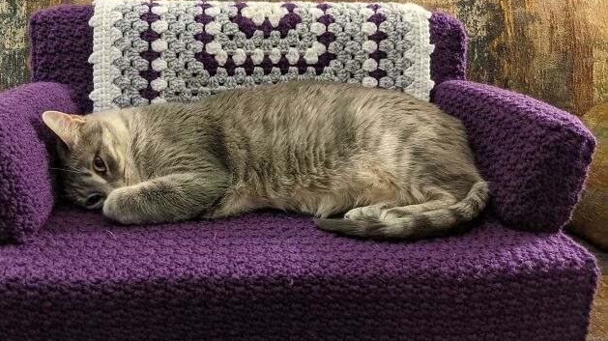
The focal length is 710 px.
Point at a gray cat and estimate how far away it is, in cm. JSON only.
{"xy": [278, 158], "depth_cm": 75.0}
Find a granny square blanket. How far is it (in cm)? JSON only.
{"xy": [251, 47], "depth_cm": 79.9}
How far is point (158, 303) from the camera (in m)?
0.587
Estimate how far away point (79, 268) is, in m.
0.592
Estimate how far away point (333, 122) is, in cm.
74.4
